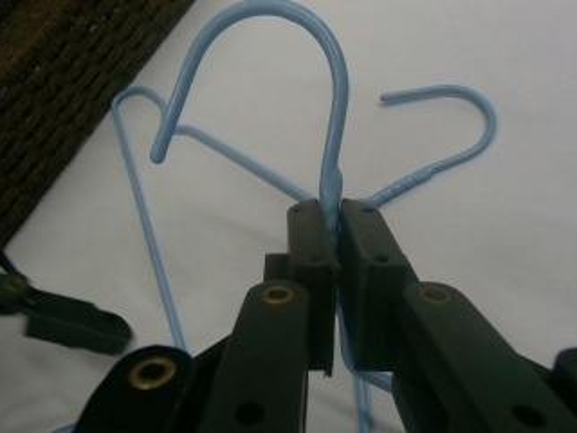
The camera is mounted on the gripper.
I want to know how far the white sheet near (561, 181) is from the camera. Tell me briefly.
Roughly 173 mm from the viewpoint.
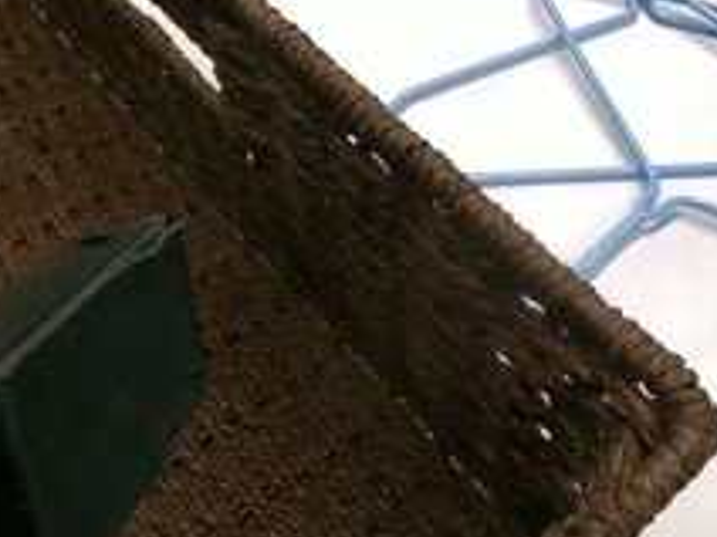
I want to know how far the spot at pixel (285, 173) is from the camera. Tell me briefly.
Roughly 199 mm from the viewpoint.
